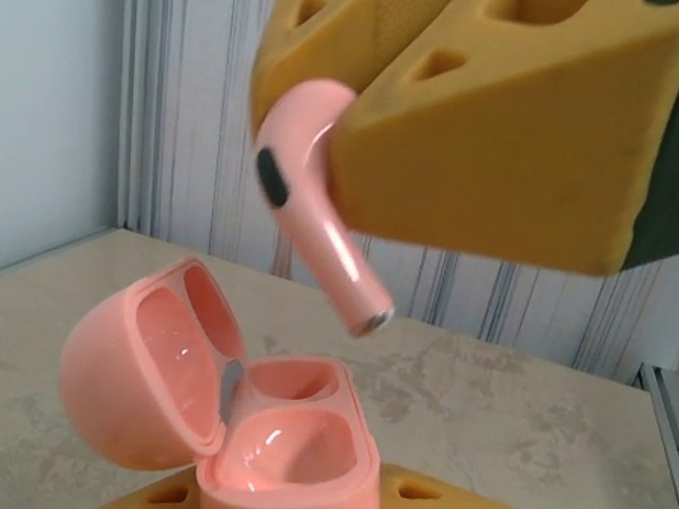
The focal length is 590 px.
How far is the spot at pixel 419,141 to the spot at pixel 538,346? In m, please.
0.746 m
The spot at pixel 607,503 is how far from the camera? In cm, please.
47.9 cm
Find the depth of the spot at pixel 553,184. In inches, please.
2.7 in
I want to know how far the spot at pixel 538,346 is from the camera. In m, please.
0.761 m
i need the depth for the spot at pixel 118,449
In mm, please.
68 mm
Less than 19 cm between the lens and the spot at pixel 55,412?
No
